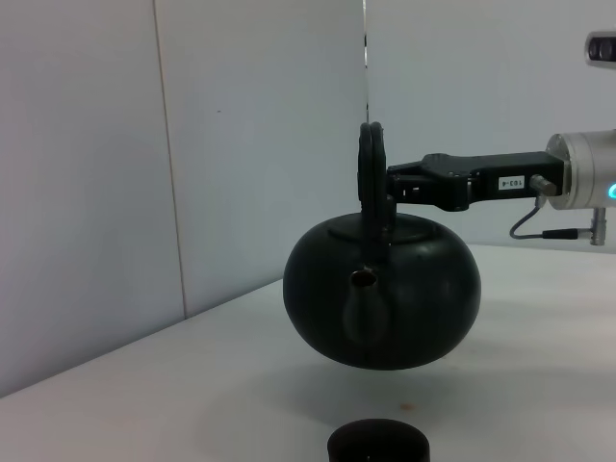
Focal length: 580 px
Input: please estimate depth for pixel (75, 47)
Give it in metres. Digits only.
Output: 0.501
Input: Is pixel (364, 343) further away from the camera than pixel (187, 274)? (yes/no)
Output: no
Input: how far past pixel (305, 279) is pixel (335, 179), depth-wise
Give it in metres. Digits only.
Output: 0.474
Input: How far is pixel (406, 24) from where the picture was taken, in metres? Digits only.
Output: 0.843
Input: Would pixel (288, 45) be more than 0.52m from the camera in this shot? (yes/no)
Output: yes
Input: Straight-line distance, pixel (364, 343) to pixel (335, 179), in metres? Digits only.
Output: 0.518
